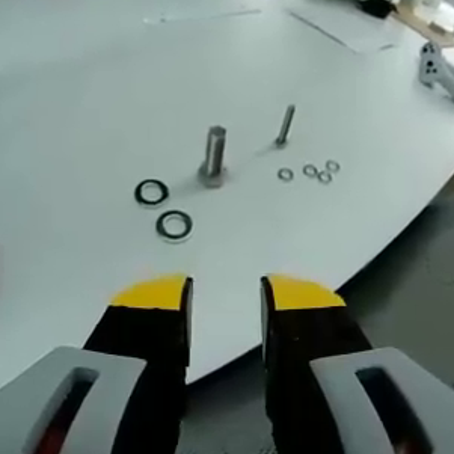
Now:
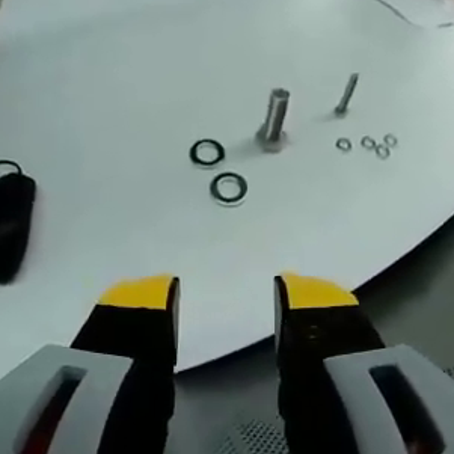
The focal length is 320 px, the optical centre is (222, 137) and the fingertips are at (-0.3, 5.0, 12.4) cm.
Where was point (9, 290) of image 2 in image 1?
out of view
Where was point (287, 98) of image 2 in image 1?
[224, 135]
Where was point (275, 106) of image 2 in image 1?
[213, 143]
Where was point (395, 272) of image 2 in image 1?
[349, 291]
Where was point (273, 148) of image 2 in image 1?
[215, 184]
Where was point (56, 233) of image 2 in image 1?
[14, 277]
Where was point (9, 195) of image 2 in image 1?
out of view
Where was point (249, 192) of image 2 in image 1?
[194, 228]
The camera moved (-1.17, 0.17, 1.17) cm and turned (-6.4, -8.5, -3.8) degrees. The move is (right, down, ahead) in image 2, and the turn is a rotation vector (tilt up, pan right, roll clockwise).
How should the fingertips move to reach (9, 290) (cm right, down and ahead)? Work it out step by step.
In image 1: out of view, so can't triangulate
Depth ~ 21.4 cm
Right of the camera ~ -18.9 cm
Down from the camera ~ 13.6 cm
Offset = (right, down, depth) - fingertips = (-18.9, 13.6, 21.4) - (-0.3, 5.0, 12.4) = (-18.6, 8.6, 9.0) cm
Between the fingers? no
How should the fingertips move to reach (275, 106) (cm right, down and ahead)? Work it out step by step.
In image 1: (213, 143)
Lens distortion: too large to triangulate
Depth ~ 29.5 cm
Right of the camera = (x - centre x) * depth / focal length = (275 - 222) * 29.5 / 320 = 4.9 cm
Down from the camera = (y - centre y) * depth / focal length = (106 - 137) * 29.5 / 320 = -2.9 cm
Offset = (right, down, depth) - fingertips = (4.9, -2.9, 29.5) - (-0.3, 5.0, 12.4) = (5.2, -7.9, 17.1) cm
Between the fingers? no
